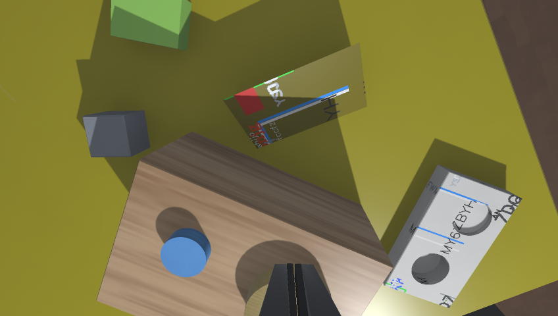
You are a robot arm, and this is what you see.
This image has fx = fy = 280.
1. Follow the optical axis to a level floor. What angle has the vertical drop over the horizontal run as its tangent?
approx. 74 deg
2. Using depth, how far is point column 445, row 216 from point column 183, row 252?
approx. 18 cm
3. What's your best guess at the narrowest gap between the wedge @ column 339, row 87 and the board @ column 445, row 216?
approx. 7 cm
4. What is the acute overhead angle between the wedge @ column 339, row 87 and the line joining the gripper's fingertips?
approx. 22 deg
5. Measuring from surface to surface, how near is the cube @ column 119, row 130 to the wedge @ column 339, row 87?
approx. 7 cm
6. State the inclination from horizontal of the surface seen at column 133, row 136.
approx. 90 deg
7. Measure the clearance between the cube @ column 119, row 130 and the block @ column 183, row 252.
approx. 3 cm
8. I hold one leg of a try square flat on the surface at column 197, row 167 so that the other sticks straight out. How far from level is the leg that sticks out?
approx. 0 deg
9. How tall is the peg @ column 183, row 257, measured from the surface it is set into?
approx. 1 cm
